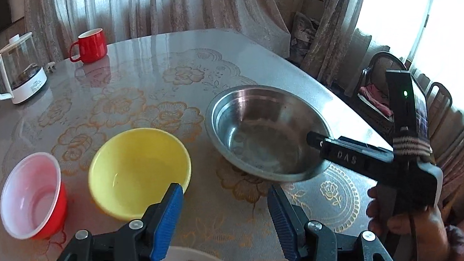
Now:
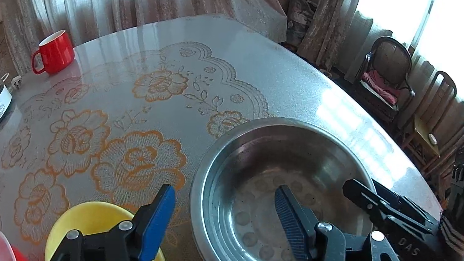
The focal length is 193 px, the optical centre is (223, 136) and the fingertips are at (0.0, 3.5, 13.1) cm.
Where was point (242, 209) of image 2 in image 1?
[240, 133]
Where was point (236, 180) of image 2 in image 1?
[237, 118]
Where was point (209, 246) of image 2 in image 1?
[218, 139]
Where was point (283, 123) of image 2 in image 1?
[271, 92]
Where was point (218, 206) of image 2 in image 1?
[223, 125]
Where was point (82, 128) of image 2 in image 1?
[122, 99]
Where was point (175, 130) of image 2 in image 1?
[196, 102]
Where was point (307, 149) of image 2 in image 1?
[287, 110]
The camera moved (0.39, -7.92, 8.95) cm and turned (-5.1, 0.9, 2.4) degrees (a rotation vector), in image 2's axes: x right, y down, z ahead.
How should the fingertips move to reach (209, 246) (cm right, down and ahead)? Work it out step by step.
Same point in image 1: (218, 139)
Lens distortion: too large to triangulate
Estimated depth ≈ 11.2 cm
Right of the camera ≈ -0.9 cm
Down from the camera ≈ 7.3 cm
Offset = (right, down, depth) − fingertips = (-0.9, 7.3, 11.2) − (0.0, 3.5, 13.1) = (-0.9, 3.8, -1.9) cm
Would closing now pinch that exact spot? no
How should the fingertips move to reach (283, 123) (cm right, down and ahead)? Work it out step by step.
Same point in image 1: (271, 92)
Lens distortion: small
Corrected for the turn = (271, 92) rotated by (5.1, -0.9, -2.4) degrees = (267, 72)
Shift in y = 72 − 123 = -51 px
Pixels from centre = 72 − 136 = -64 px
Depth = (focal length × move down − pixels from centre × move ahead) ÷ shift = (193 × (-7.92) − (-64) × 8.95) ÷ (-51) = (-1528.56 − (-572.8)) ÷ (-51) = -955.76 ÷ (-51) = 18.7 cm
Right of the camera ≈ 6.1 cm
Down from the camera ≈ -1.2 cm
Offset = (right, down, depth) − fingertips = (6.1, -1.2, 18.7) − (0.0, 3.5, 13.1) = (6.1, -4.7, 5.6) cm
Would closing now pinch that exact spot? no
